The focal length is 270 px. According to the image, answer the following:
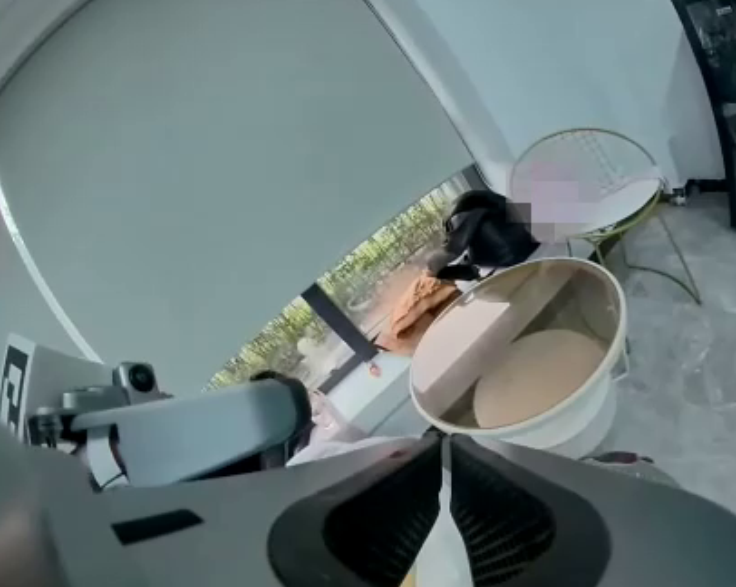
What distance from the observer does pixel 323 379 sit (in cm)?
123.4

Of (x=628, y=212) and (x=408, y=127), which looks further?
(x=408, y=127)

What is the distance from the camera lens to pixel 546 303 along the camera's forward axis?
831 millimetres

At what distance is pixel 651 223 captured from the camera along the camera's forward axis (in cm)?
97.8

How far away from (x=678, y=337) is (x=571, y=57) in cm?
145.8

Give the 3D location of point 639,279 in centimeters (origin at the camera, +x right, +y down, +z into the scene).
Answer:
(118.2, -7.2, 83.2)

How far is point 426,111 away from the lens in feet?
3.397

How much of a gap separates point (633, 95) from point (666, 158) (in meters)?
0.430

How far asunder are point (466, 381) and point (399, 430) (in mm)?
324

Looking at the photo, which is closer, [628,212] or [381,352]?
[628,212]

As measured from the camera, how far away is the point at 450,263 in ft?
3.480

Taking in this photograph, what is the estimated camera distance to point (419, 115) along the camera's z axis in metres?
1.033

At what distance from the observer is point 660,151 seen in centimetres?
89.8

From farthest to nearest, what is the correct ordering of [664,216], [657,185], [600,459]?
[664,216], [657,185], [600,459]

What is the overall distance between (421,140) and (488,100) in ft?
1.034

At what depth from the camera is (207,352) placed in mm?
1012

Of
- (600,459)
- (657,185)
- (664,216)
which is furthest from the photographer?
(664,216)

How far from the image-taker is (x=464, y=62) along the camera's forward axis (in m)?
0.817

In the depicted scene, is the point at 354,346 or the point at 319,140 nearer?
the point at 319,140

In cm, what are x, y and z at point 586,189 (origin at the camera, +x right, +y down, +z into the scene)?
(73.8, -38.3, 72.3)

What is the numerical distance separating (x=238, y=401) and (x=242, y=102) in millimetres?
1174

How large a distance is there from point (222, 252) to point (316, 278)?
0.351 m

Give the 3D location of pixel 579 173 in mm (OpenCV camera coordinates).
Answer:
(707, -440, 721)
